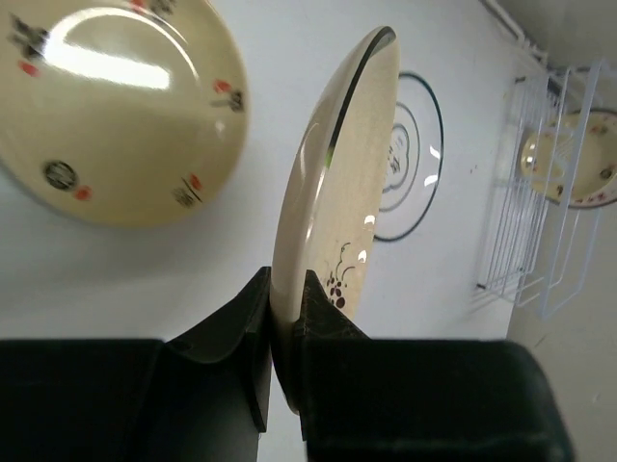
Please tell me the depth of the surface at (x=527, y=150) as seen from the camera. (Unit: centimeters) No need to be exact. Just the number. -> 71
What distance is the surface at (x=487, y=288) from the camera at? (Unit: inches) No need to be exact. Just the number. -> 29
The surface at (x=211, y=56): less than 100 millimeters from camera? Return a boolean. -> False
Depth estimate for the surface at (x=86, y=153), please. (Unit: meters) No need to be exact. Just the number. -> 0.21
